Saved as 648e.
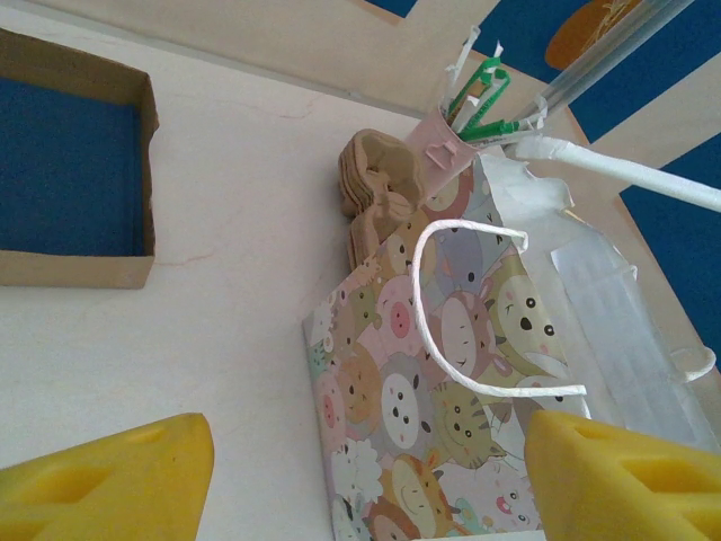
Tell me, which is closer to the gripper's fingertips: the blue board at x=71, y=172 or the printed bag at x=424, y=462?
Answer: printed bag
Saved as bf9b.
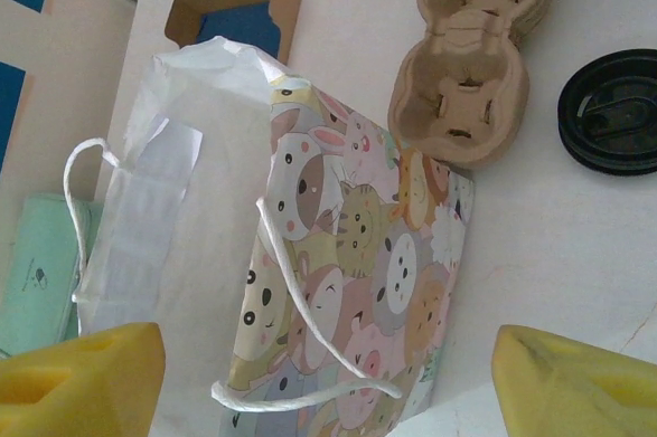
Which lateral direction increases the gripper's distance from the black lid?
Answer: left
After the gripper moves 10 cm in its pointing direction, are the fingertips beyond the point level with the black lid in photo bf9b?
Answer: no
